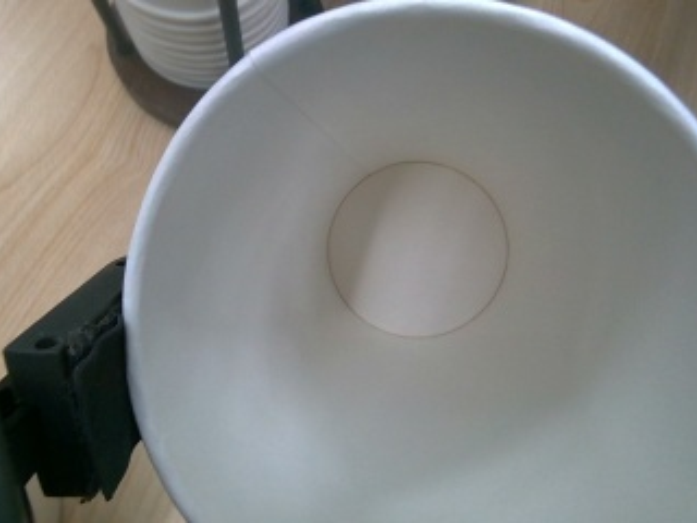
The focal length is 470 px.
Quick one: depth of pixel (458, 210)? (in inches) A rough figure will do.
It's 5 in away.
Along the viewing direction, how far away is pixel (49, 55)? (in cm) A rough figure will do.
Looks like 23 cm.
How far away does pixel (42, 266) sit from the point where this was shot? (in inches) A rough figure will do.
Close to 8 in.
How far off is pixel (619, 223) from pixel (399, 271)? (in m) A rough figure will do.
Around 0.07 m.
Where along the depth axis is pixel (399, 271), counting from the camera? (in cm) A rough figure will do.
It's roughly 15 cm from the lens.
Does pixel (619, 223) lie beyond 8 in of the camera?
No
